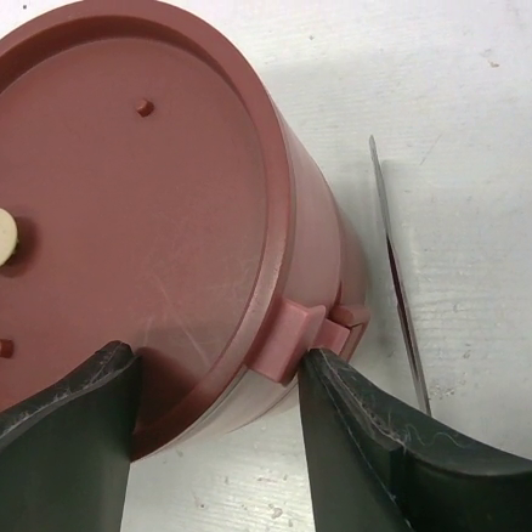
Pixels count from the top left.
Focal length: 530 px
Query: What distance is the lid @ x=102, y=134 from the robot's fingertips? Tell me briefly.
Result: It's 77 millimeters.
